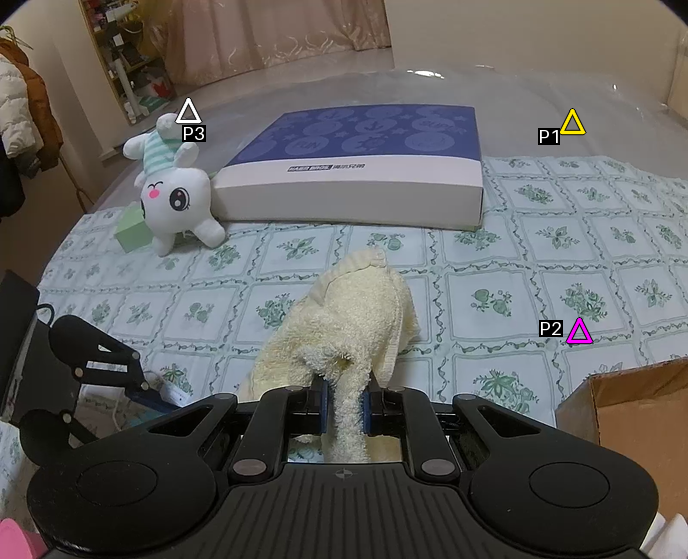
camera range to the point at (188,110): 1166 mm
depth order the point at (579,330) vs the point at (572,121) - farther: the point at (572,121)
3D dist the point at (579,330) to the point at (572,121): 540 mm
